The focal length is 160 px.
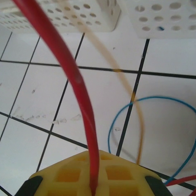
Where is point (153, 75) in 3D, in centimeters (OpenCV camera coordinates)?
(6.1, -2.5, 18.2)

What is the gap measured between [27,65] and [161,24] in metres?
0.227

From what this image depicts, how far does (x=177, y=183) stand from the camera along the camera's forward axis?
143 millimetres

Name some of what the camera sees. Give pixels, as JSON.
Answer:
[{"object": "white baskets", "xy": [53, 18]}, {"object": "red cable", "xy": [77, 81]}]

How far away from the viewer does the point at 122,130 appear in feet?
0.585

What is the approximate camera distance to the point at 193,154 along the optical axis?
5.71 inches

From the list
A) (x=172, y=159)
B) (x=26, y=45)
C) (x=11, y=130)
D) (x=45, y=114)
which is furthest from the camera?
(x=26, y=45)

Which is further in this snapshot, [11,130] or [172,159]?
[11,130]

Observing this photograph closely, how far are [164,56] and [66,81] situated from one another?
13.2 cm

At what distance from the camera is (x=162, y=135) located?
0.160 meters

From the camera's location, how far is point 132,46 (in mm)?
205

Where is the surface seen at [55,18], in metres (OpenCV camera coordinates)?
(-0.060, -0.112, 0.224)

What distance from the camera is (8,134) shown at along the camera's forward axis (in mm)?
254

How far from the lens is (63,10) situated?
0.199m

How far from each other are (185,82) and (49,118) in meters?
0.174

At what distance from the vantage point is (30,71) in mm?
278

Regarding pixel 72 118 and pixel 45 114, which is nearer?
pixel 72 118
